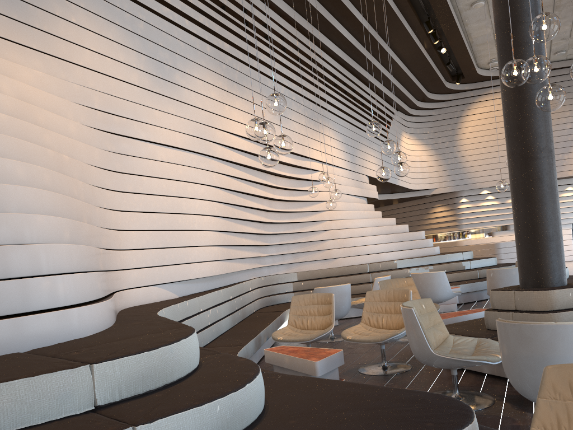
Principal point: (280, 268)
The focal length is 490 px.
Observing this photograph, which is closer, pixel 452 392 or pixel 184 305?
pixel 452 392

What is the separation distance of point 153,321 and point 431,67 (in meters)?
12.5

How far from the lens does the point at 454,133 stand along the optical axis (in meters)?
15.9

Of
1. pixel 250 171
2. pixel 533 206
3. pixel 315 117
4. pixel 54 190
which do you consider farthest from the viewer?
pixel 315 117

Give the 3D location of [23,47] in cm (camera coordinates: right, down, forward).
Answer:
(-199, -170, 381)

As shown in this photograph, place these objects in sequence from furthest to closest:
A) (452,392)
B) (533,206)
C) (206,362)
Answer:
1. (533,206)
2. (452,392)
3. (206,362)

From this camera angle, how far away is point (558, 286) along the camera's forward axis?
165 inches

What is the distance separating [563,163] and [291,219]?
35.8 ft

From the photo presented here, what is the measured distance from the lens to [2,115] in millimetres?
3178

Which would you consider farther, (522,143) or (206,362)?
(522,143)

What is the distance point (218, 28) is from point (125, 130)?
250 centimetres

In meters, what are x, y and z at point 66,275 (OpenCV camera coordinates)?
(-1.17, 0.04, 2.69)

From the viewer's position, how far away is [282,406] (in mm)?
2210

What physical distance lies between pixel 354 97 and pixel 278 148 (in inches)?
319

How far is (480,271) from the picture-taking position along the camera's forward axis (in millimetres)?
9603

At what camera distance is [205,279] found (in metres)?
5.98

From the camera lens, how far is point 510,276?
250 inches

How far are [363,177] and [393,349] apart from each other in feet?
20.4

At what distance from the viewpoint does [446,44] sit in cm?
1244

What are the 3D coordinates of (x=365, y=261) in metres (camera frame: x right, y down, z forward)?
(1.64, -0.13, 9.55)

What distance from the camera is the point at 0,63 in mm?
3573

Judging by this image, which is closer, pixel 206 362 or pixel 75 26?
pixel 206 362

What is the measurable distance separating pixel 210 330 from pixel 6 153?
2.89m
